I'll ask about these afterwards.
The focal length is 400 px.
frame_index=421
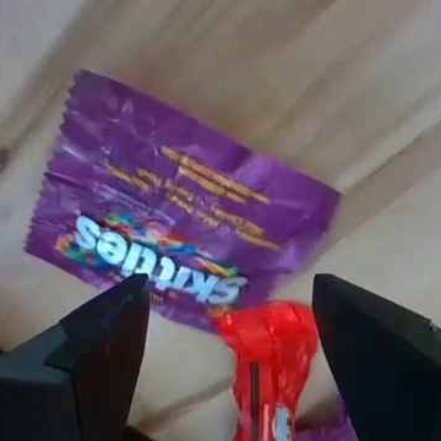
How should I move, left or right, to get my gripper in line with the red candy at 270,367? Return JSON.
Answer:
{"answer": "right"}
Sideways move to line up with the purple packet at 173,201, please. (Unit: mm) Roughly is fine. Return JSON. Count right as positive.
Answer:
{"right_mm": -19}
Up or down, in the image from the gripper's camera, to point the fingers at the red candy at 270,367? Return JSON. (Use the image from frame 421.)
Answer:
{"answer": "down"}
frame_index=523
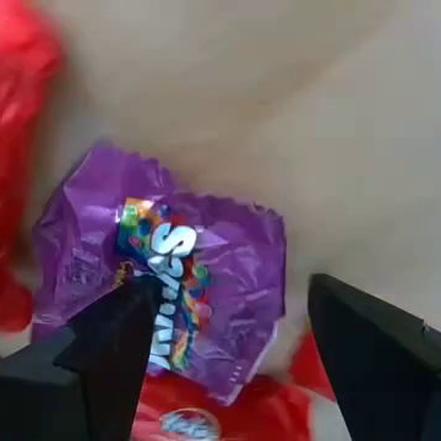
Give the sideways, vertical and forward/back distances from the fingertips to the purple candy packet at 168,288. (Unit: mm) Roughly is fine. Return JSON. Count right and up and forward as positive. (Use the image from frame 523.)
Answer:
{"right_mm": -18, "up_mm": 6, "forward_mm": -9}
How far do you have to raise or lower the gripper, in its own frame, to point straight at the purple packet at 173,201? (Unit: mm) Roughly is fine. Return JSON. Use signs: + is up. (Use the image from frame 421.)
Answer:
{"up_mm": 21}
